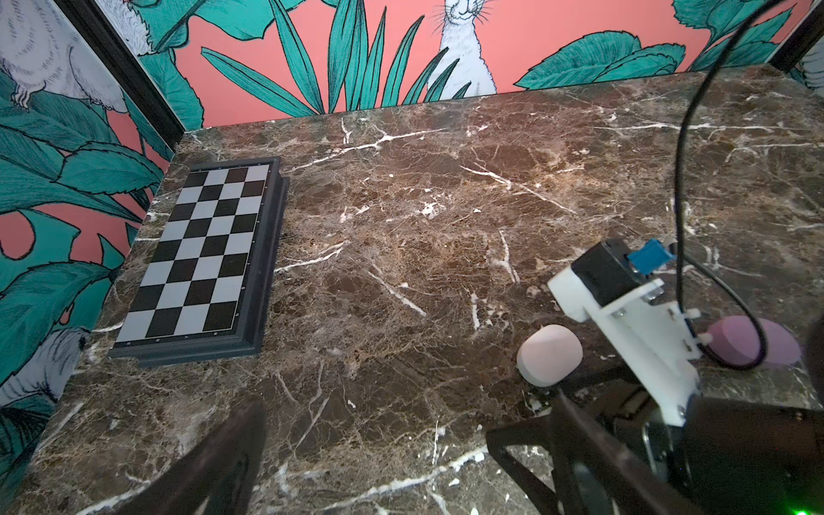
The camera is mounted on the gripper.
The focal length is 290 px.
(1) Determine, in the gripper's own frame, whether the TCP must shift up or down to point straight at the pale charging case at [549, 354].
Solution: In the end effector's frame, pointing straight at the pale charging case at [549, 354] requires the gripper to move down.
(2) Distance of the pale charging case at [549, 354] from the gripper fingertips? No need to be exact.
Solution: About 9 inches from the pale charging case at [549, 354].
